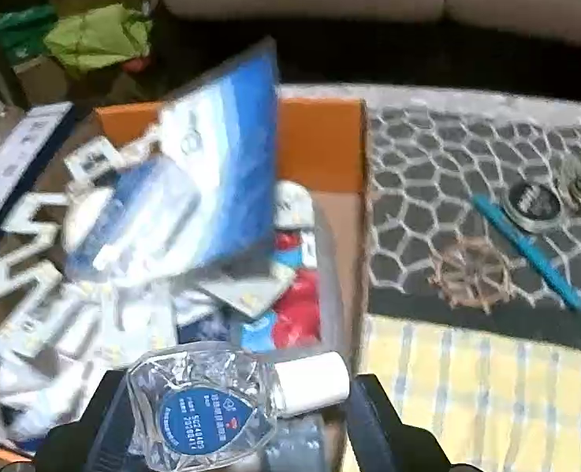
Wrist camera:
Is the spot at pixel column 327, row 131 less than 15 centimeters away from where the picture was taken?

no

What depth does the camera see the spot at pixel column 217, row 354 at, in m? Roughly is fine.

0.13

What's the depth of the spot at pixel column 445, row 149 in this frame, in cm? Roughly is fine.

45

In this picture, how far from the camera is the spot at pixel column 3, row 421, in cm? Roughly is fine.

21

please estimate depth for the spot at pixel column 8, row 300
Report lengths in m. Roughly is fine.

0.26

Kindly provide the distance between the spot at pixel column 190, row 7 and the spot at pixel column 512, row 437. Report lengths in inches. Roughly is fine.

39

